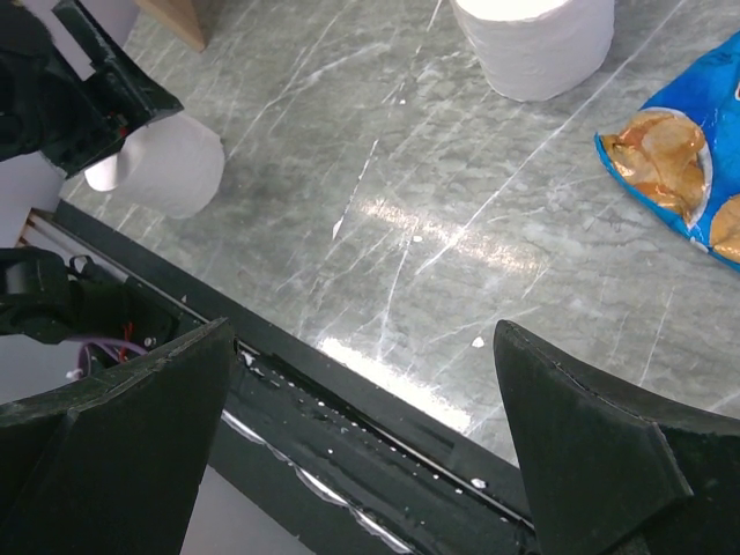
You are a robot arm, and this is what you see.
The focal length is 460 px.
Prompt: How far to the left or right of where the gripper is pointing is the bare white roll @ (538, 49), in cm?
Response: Roughly 11.8 centimetres right for the bare white roll @ (538, 49).

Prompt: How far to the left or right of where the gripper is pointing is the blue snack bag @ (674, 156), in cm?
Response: Roughly 20.7 centimetres right for the blue snack bag @ (674, 156).

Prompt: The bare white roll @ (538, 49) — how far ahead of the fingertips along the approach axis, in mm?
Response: Still 253 millimetres.

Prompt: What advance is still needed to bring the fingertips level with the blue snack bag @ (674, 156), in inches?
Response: 7.1 inches in the pointing direction.

